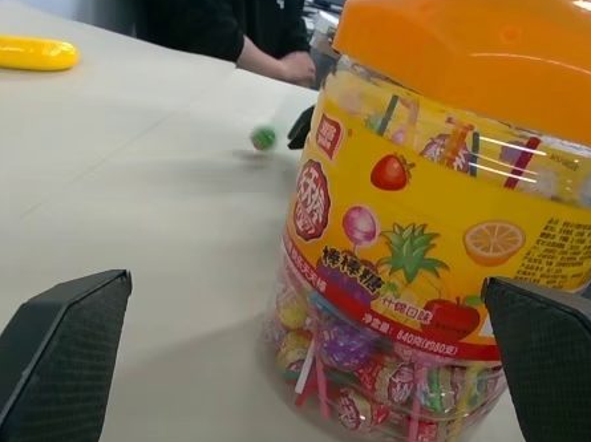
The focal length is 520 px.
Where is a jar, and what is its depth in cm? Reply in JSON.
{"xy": [476, 205], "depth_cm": 16.6}
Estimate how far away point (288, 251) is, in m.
0.243
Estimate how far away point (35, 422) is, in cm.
6.3
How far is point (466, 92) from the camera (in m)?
0.148
